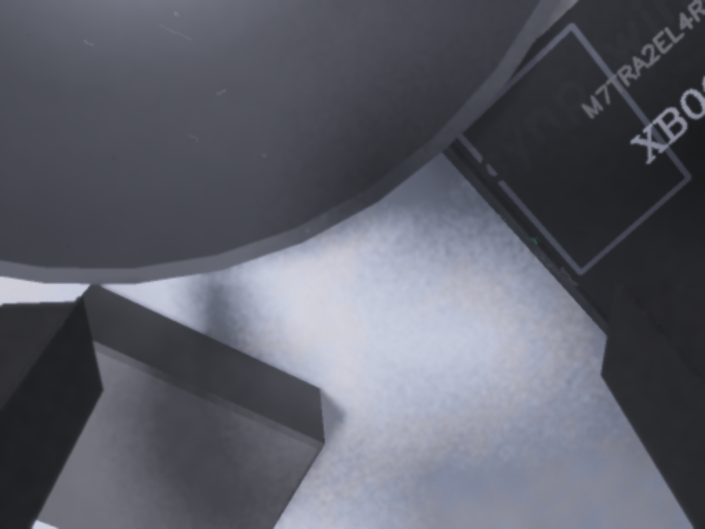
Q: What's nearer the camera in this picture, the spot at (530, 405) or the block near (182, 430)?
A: The block near (182, 430)
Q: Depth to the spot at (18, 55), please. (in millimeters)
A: Around 149mm
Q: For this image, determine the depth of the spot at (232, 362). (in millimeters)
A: Around 175mm
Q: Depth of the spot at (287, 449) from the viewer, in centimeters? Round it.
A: Around 16cm
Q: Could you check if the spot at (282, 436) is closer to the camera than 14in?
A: Yes
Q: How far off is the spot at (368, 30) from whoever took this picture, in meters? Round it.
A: Around 0.14m
